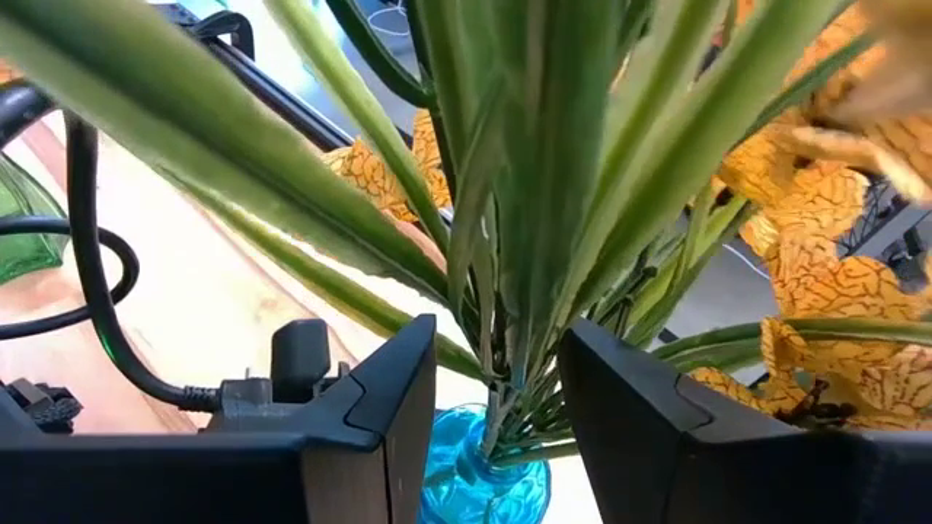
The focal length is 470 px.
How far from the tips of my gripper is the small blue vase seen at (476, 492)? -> 0.127 metres
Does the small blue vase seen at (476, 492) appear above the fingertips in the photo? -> no
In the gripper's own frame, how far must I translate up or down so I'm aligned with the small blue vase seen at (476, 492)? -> down by 0.112 metres
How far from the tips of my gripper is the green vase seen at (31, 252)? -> 0.351 metres
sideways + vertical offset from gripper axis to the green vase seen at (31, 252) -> left by 0.291 metres / down by 0.047 metres
